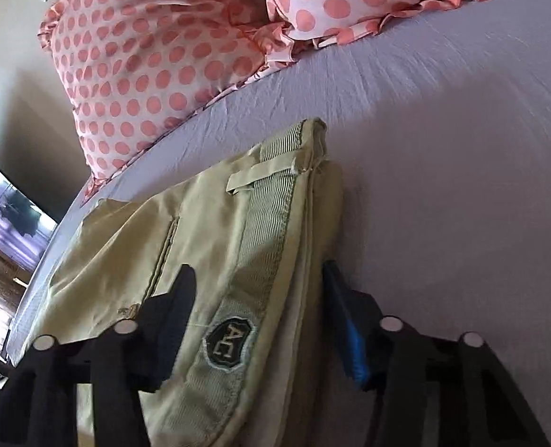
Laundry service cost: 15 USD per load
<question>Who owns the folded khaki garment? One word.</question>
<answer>Unknown</answer>
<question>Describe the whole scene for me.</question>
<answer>A khaki garment lies folded on a smooth greyish-purple surface that looks like a bed, with pink polka-dot fabric behind it. Dark gripper fingers with small round studs reach in from the bottom edge.</answer>
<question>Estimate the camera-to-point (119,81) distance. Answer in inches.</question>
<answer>15.2 inches.</answer>
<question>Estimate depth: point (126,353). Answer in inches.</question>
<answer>2.7 inches.</answer>
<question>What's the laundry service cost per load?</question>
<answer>It costs 15 USD per load.</answer>
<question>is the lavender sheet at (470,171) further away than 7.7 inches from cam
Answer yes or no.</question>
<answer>No.</answer>
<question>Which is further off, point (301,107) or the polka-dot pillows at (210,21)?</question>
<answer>The polka-dot pillows at (210,21).</answer>
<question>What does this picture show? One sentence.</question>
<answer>A gripper's dark fingers are positioned around a khaki garment lying on a bed-like surface, with polka-dot pillows behind.</answer>
